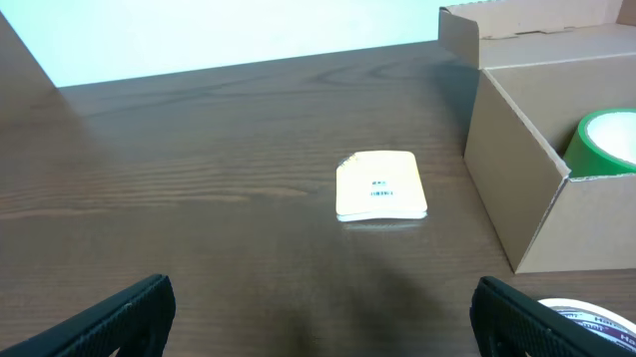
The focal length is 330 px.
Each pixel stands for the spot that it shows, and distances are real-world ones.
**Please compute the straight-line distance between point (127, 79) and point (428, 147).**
The distance is about 57.1 cm.

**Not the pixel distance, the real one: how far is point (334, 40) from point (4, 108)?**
I'd say 56.8 cm.

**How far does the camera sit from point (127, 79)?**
It's 61.5 cm away.

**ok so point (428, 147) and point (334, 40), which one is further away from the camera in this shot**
point (334, 40)

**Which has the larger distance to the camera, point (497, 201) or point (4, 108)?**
I think point (4, 108).

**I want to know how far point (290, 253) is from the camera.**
27.8 cm, roughly.

